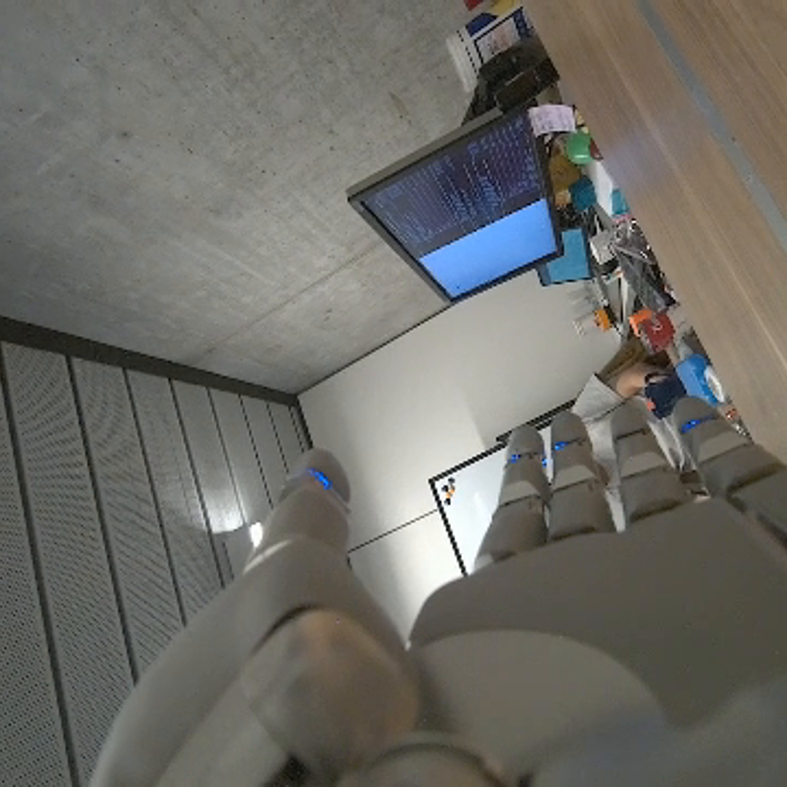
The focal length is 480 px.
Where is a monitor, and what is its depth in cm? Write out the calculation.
Pixel: (457, 206)
Edges: (394, 249), (544, 174)
Span in the image = sqrt((544 - 394)^2 + (249 - 174)^2) = 168 px
True span ≈ 36.0 cm
Distance = focal length * true span / span in the image = 480 * 36.0 / 168 = 102.9 cm
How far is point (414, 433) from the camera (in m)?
2.58
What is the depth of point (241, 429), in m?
2.23
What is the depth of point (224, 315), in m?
1.88
